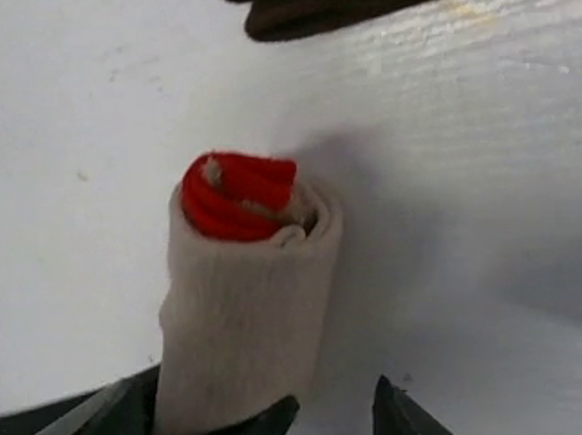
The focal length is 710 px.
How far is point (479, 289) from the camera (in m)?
0.170
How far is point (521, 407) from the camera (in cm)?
17.6
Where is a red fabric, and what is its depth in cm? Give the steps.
Pixel: (215, 208)
Endpoints: (183, 190), (285, 204)
Size in pixels = sqrt((285 - 183)^2 + (204 - 190)^2) = 103 px
True size ≈ 2.4 cm
Distance from the camera = focal length * true size / size in pixels = 710 * 2.4 / 103 = 16.5 cm
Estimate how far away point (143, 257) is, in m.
0.260
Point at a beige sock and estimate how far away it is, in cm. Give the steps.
Pixel: (243, 311)
Endpoints: (161, 312), (321, 325)
Size in pixels = sqrt((321 - 161)^2 + (325 - 312)^2) = 161 px
True size ≈ 4.1 cm
Distance from the camera = focal length * true size / size in pixels = 710 * 4.1 / 161 = 18.1 cm
